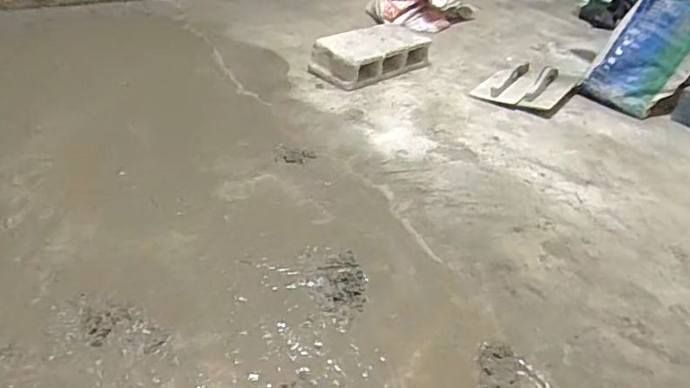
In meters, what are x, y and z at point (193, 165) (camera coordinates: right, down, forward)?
(-0.347, -0.065, 1.211)

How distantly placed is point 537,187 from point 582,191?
10.4 centimetres

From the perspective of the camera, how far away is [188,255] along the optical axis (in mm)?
931

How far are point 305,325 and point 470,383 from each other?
0.265 m

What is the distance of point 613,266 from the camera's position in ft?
3.354

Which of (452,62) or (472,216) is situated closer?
(472,216)

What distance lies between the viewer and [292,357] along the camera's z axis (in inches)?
31.03

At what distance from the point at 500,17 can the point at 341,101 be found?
1.170 m

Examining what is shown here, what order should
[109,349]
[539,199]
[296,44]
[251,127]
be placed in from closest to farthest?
[109,349], [539,199], [251,127], [296,44]

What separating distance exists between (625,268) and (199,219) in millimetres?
829

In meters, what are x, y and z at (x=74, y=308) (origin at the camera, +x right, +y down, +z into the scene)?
(-0.416, 0.176, 0.812)

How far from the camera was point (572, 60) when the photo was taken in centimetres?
186.6

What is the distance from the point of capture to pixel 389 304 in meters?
0.891

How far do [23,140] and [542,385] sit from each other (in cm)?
114.0

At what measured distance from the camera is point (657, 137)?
1.477 metres

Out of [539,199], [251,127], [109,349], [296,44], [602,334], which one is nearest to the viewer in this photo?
[109,349]

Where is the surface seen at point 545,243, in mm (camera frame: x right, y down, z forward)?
(402, 99, 1057)

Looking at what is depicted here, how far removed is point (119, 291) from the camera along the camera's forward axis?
0.848 metres

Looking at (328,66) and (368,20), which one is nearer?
(328,66)

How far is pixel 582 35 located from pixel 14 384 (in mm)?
2189

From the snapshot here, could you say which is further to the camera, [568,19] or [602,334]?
[568,19]

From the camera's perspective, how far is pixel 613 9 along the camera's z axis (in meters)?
1.695

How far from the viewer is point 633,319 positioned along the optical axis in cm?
91.8
